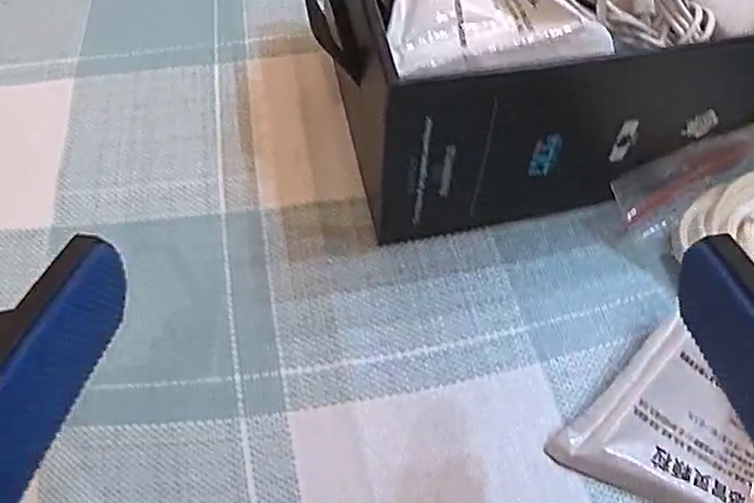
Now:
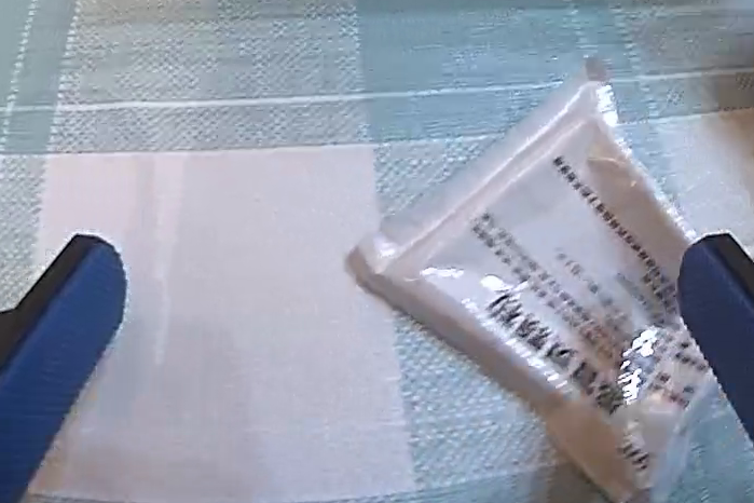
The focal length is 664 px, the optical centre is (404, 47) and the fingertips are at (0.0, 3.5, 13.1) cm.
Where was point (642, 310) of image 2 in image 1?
[748, 438]
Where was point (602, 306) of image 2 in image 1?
[721, 441]
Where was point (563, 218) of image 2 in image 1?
[690, 390]
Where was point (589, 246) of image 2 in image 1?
[708, 405]
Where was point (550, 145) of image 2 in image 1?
[676, 343]
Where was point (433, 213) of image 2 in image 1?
[601, 406]
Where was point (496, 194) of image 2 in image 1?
[645, 385]
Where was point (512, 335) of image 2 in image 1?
[669, 475]
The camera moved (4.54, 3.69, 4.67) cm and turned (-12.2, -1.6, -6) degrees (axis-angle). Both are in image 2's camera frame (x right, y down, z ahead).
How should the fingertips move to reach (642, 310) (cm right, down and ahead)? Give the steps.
In image 1: (748, 438)
Lens distortion: too large to triangulate
Estimated depth ~ 12.4 cm
Right of the camera ~ 4.9 cm
Down from the camera ~ 5.5 cm
From the fingertips = (right, down, depth) - fingertips = (4.9, 5.5, 12.4) - (0.0, 3.5, 13.1) = (4.9, 2.0, -0.7) cm
Between the fingers? maybe
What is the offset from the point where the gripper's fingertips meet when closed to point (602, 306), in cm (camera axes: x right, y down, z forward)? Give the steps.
In image 1: (721, 441)
Lens distortion: too large to triangulate
Estimated depth ~ 12.5 cm
Right of the camera ~ 4.1 cm
Down from the camera ~ 5.3 cm
From the fingertips = (right, down, depth) - fingertips = (4.1, 5.3, 12.5) - (0.0, 3.5, 13.1) = (4.1, 1.8, -0.6) cm
Between the fingers? maybe
